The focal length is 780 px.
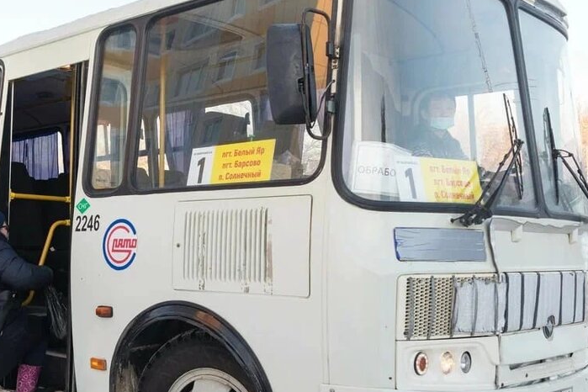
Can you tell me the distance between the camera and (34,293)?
5716mm

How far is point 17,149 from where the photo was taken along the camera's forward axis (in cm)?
660

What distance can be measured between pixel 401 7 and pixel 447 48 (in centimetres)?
35

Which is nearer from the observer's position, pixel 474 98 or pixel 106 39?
pixel 474 98

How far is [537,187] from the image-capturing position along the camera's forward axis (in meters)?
4.44

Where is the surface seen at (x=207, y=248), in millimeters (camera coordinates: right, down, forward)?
(-473, 287, 4211)

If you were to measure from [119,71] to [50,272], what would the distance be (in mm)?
1446

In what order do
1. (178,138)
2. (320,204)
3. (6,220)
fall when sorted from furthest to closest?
(6,220) → (178,138) → (320,204)

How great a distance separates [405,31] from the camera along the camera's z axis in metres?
3.95

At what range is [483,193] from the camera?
4069 millimetres

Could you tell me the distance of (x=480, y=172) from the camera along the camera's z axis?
4149 millimetres

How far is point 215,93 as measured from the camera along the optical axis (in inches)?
171

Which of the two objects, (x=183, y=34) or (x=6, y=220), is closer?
(x=183, y=34)

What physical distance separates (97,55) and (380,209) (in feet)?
7.85

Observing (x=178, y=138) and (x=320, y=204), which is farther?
(x=178, y=138)

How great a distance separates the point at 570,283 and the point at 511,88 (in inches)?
45.4

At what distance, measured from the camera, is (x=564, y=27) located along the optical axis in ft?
17.2

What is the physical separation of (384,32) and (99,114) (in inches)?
79.4

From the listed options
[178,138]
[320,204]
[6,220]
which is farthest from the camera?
[6,220]

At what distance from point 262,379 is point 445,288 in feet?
3.31

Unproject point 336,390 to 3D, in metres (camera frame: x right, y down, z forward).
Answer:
(0.20, 0.92, 3.66)

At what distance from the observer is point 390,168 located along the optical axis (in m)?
3.78

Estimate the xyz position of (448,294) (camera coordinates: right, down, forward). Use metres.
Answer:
(0.73, 0.47, 3.77)
